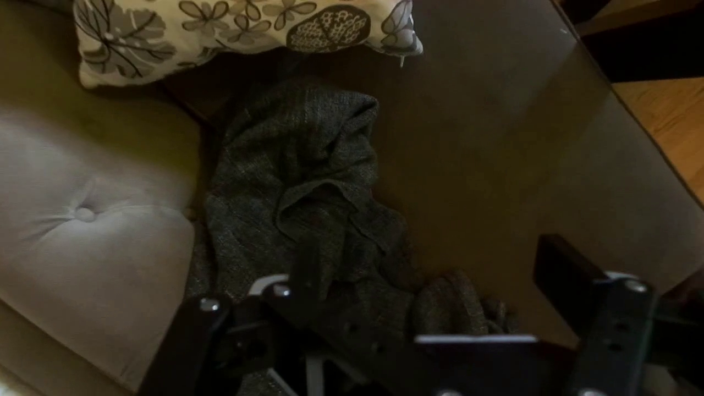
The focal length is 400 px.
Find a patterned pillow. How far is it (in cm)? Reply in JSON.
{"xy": [248, 33], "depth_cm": 46.5}
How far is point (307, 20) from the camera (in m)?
0.471
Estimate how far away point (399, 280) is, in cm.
66.2
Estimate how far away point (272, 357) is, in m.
0.115
